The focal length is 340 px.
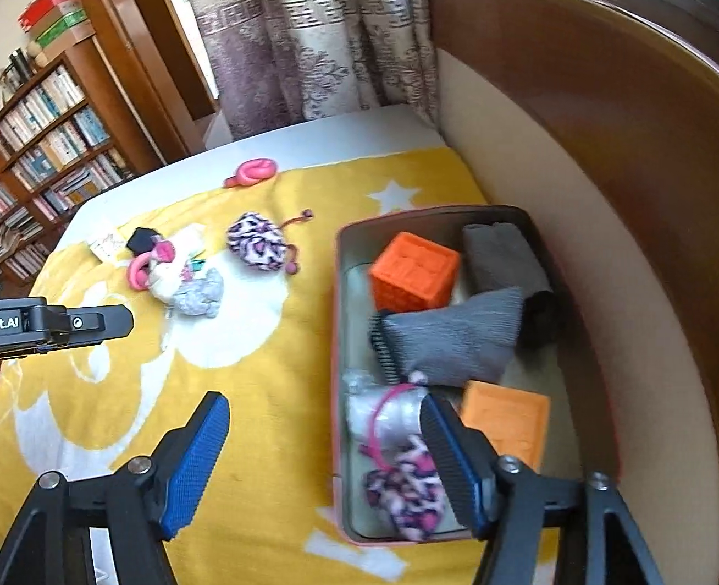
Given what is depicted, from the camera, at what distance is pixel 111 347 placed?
0.31 metres

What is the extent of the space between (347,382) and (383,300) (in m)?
0.07

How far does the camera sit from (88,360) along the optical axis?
0.961 ft

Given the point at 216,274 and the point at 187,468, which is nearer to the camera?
the point at 187,468

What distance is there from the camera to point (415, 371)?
212 millimetres

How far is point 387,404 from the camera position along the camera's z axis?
0.669 feet

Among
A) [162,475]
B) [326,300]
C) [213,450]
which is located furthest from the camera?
[326,300]

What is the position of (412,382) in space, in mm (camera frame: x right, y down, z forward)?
(35, 57, 211)

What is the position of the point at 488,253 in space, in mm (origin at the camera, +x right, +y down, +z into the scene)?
(105, -31, 260)

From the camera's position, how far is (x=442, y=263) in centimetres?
23.5

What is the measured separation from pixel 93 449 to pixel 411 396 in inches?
12.21

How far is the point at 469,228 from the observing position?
27.8 centimetres

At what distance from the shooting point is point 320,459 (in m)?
0.23

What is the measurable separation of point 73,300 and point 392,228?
1.408ft

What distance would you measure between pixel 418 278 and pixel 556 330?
0.13 m

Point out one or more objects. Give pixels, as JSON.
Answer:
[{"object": "red container", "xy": [338, 350]}]

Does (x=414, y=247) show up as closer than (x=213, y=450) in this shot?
No

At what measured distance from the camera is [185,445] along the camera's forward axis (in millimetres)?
75
